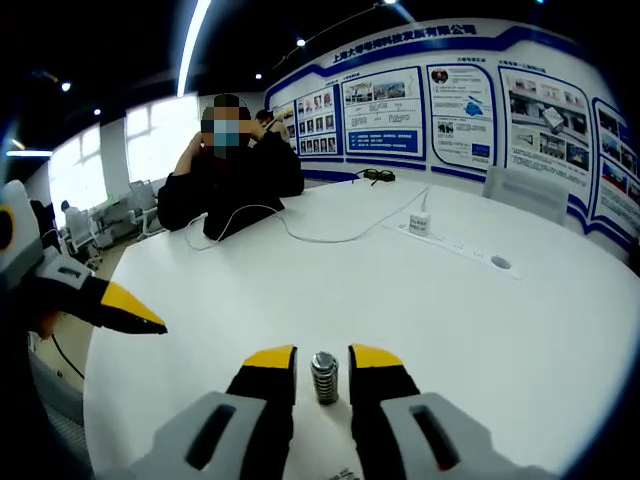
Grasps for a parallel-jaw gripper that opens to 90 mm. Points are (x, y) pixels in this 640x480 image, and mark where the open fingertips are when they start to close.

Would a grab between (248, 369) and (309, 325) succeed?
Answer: No

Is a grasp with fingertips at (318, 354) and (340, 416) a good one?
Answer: Yes

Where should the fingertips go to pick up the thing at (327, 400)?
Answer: [[297, 386], [355, 379]]

